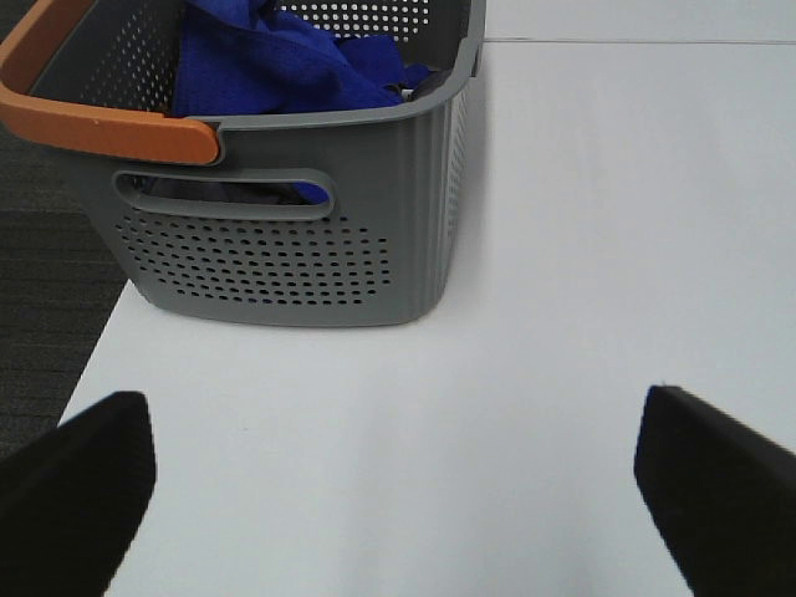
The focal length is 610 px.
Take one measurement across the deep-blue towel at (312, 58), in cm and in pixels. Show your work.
Physical size ≈ 19.5 cm
Edges: (179, 58), (401, 58)
Size in the image = 401 - 179 = 222 px
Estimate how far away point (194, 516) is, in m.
0.363
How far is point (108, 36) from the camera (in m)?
0.443
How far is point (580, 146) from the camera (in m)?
0.563
